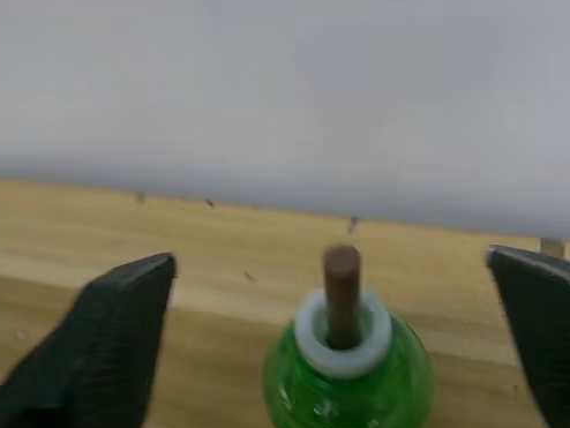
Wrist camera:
Q: how far away is point [564, 393] from the camera in this shot
Give it in mm.
A: 74 mm
Q: Distance from camera: which is greater, point [91, 375] or point [509, 276]?
A: point [509, 276]
Q: Let me know the depth of point [117, 302]. Give it in mm.
A: 72 mm
Q: Find the depth of point [139, 313]. Give it in mm.
A: 78 mm
Q: What's the distance between point [117, 302] and point [139, 313]? Give it in mm.
A: 7 mm
